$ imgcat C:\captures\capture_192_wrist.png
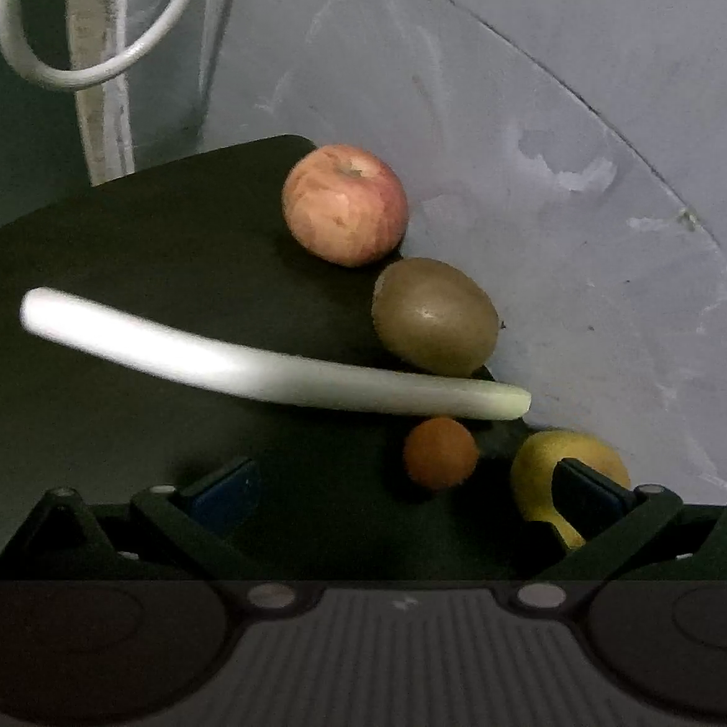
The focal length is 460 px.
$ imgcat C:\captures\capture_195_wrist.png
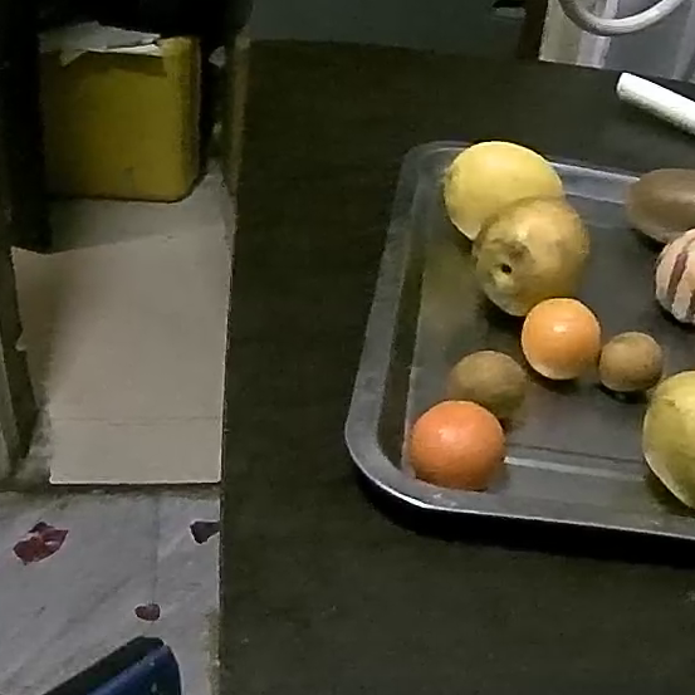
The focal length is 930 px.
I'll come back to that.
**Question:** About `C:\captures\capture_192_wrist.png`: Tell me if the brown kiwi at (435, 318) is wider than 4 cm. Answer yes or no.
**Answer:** Yes

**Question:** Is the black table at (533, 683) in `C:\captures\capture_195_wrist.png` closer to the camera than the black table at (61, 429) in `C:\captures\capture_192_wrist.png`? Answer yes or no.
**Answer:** No

